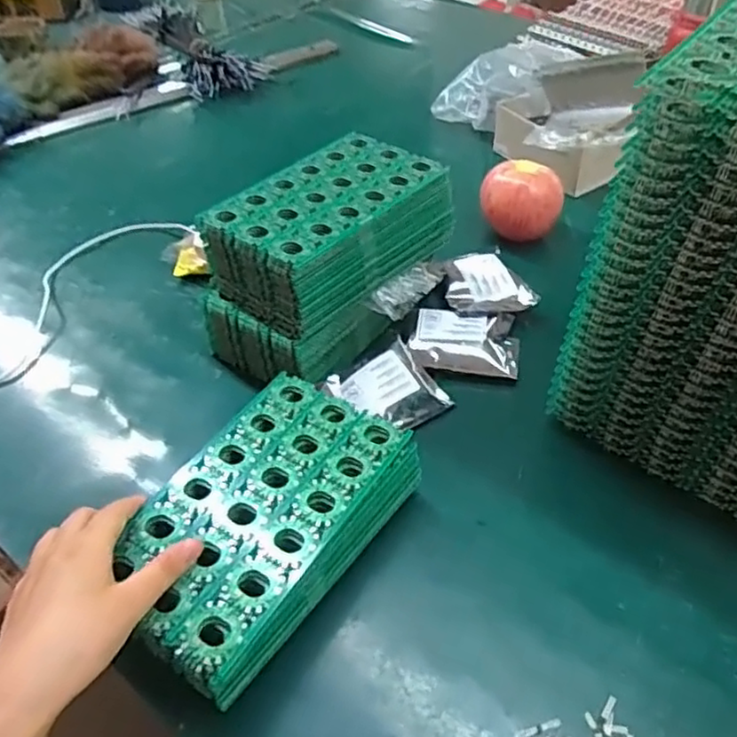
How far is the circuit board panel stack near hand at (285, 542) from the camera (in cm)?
45.8
